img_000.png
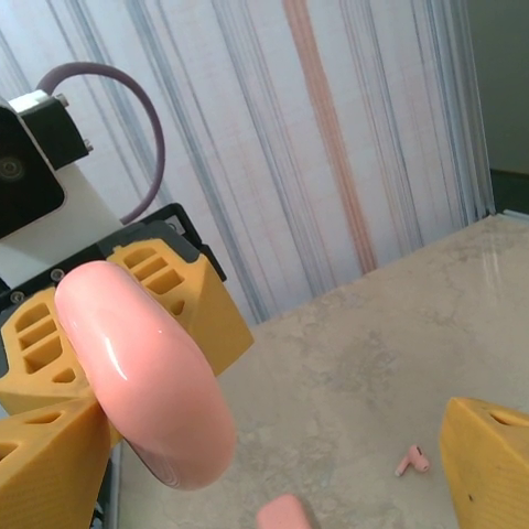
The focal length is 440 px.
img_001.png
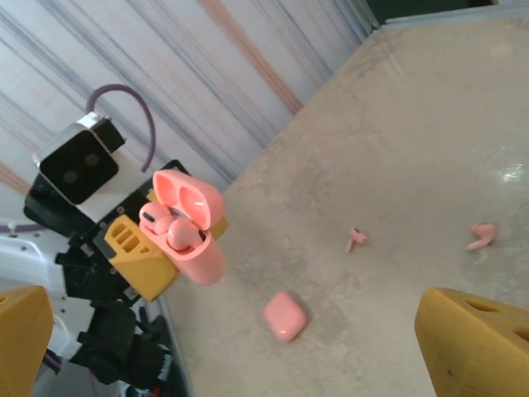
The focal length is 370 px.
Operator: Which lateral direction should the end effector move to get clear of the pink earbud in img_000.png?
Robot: left
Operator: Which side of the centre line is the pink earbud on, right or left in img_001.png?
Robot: right
